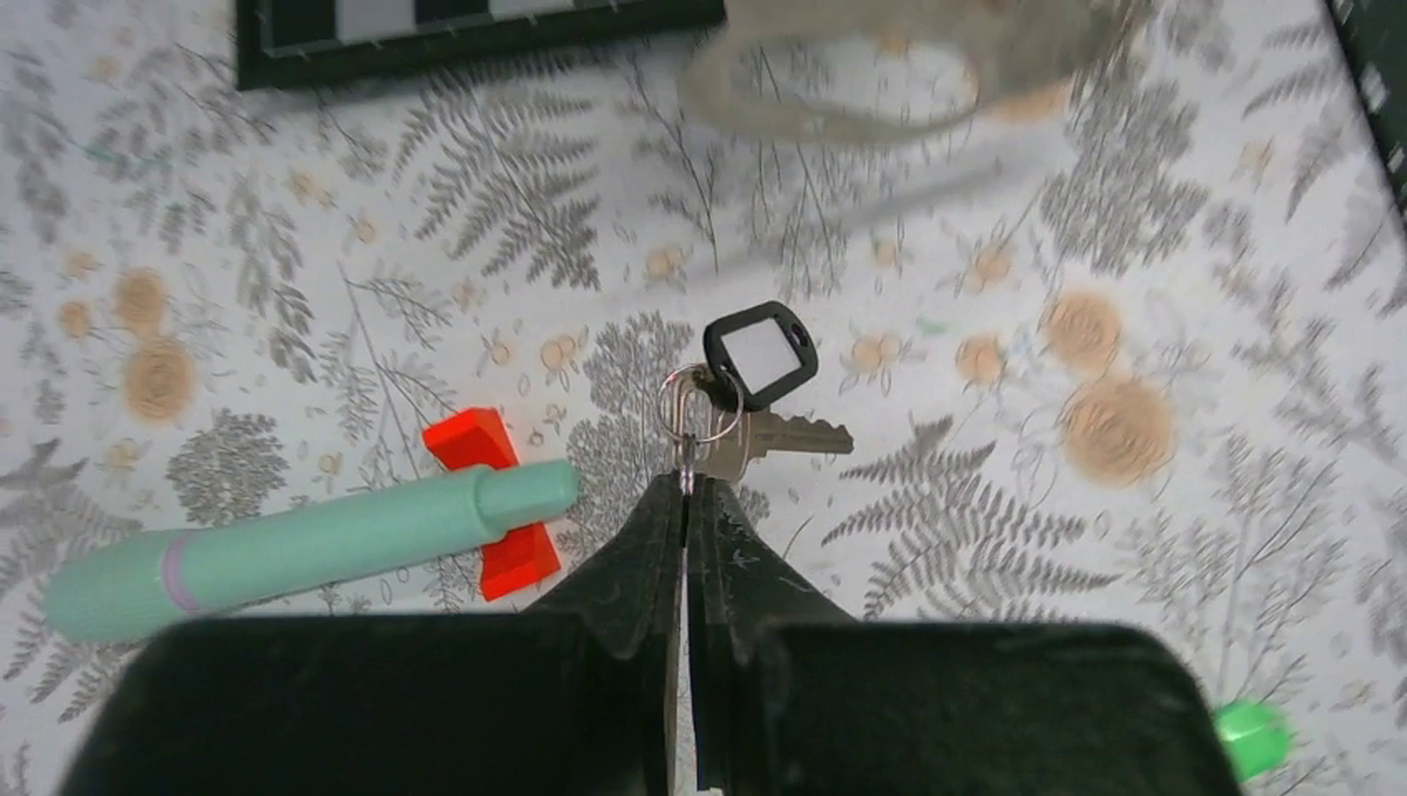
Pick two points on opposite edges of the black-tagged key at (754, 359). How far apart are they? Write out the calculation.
Real size ≈ 2.2 cm
Endpoints: (727, 316), (779, 397)
Size in pixels = √((779 - 727)² + (397 - 316)²) = 96 px
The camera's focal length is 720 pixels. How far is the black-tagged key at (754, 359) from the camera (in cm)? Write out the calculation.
Depth = focal length · real size / size in pixels = 720 · 2.2 / 96 = 16.5 cm
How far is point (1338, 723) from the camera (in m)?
0.255
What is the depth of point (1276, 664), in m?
0.259
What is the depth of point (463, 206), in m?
0.319
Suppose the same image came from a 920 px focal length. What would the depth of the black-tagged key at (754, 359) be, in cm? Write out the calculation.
Depth = focal length · real size / size in pixels = 920 · 2.2 / 96 = 21.1 cm
